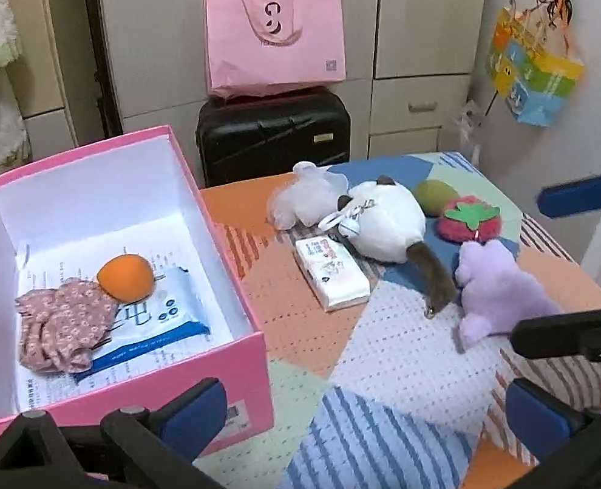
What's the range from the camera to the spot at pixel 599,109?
approx. 80.6 cm

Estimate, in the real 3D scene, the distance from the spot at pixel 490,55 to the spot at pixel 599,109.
approx. 34.7 cm

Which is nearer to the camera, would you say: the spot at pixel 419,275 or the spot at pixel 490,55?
the spot at pixel 419,275

